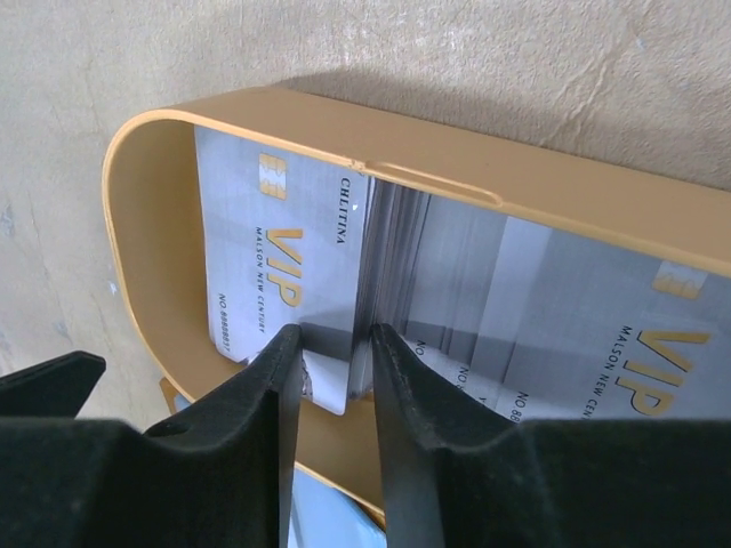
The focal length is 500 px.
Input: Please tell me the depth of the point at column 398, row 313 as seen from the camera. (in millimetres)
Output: 143 mm
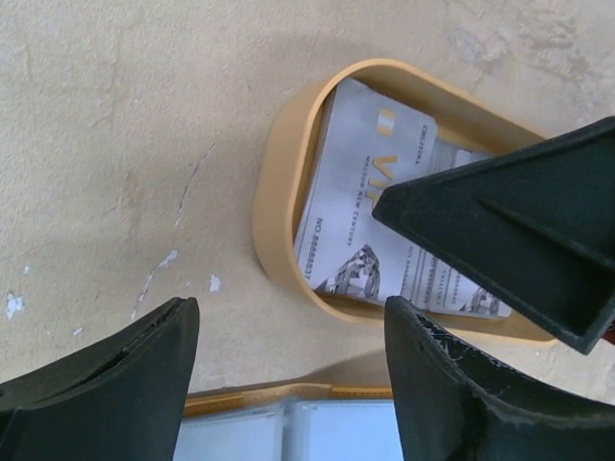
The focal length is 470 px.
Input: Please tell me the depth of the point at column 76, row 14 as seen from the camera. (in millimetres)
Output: 163 mm
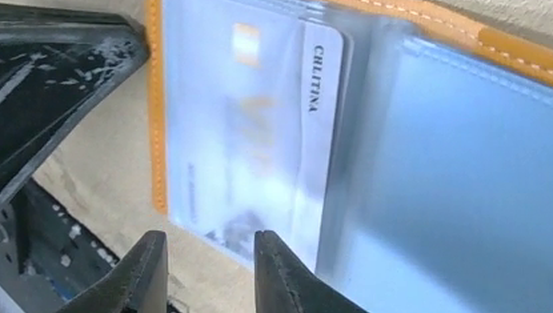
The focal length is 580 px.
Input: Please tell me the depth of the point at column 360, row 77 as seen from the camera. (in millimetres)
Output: 140 mm
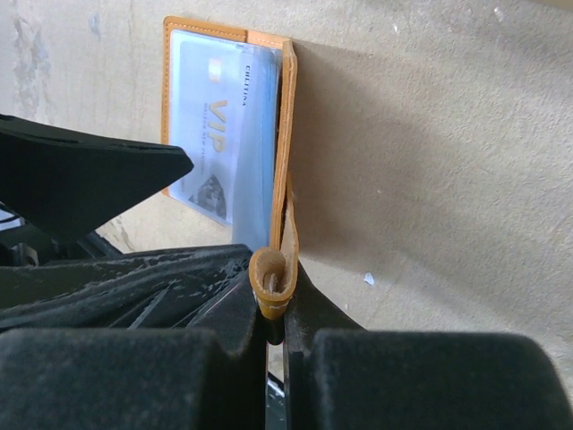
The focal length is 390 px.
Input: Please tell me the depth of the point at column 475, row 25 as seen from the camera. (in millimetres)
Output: 121 mm
